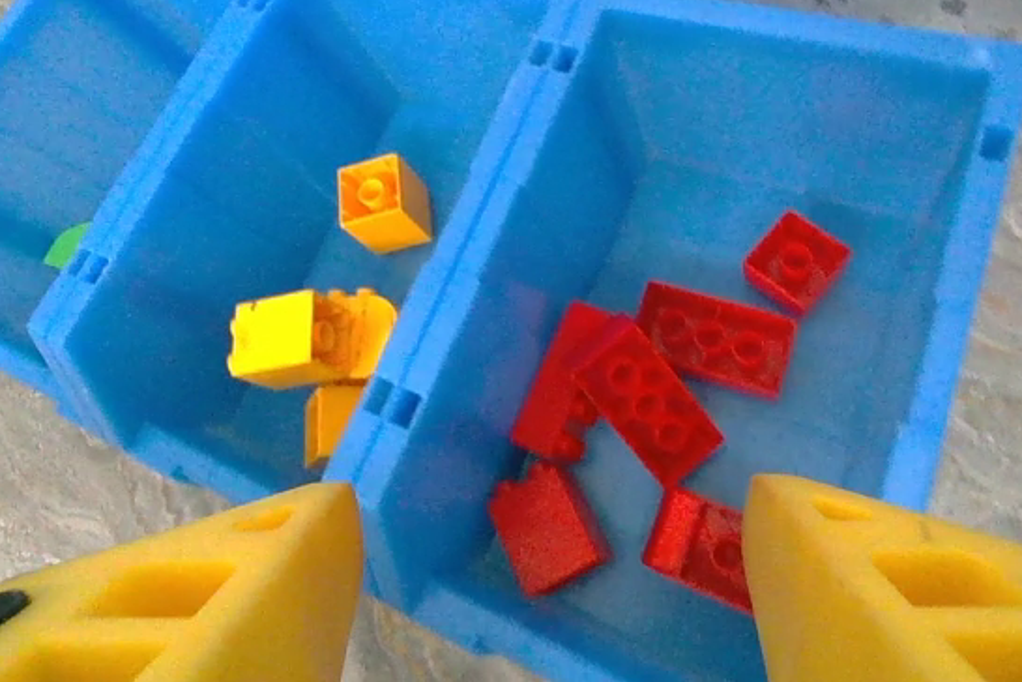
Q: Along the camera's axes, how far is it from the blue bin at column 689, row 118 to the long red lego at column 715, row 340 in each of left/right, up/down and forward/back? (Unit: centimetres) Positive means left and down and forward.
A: (-0.9, 9.3, -1.0)
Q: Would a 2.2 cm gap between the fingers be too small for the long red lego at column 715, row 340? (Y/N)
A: Y.
